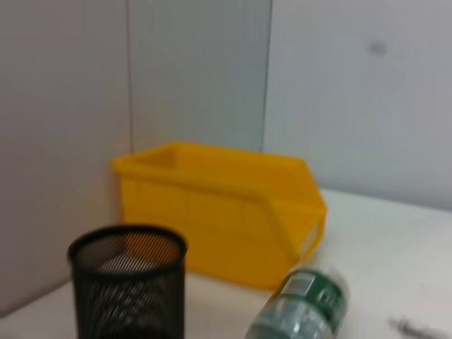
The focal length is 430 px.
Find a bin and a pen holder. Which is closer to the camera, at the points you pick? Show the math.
Bin: at (219, 211), depth ≈ 43.8 cm
Pen holder: at (127, 282), depth ≈ 27.3 cm
Comparison: 27.3 < 43.8
Closer to the camera: pen holder
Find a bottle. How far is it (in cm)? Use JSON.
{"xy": [300, 303], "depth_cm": 32.7}
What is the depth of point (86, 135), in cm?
44.8
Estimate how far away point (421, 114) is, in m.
0.746
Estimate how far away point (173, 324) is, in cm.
30.9
